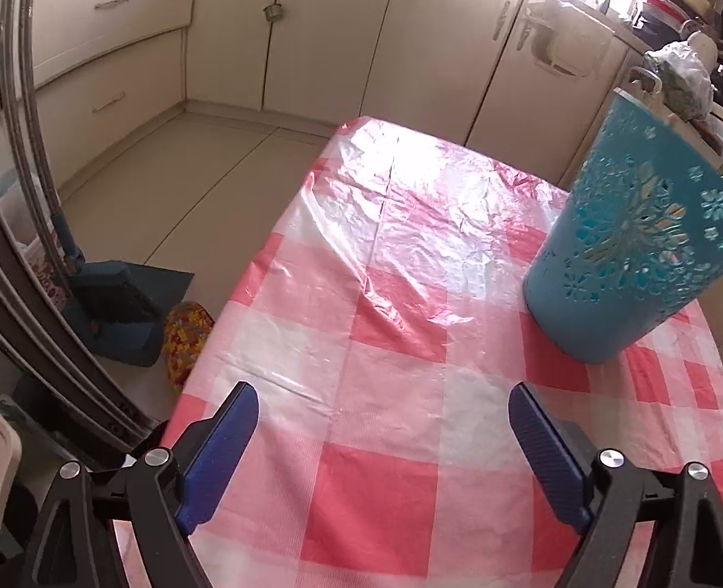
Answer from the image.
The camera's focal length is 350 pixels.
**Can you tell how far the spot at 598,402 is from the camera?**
18.4 centimetres

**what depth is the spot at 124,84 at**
76.2 centimetres

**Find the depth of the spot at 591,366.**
20.4 centimetres

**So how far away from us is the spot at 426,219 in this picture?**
26.4 centimetres

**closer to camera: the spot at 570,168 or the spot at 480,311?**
the spot at 480,311

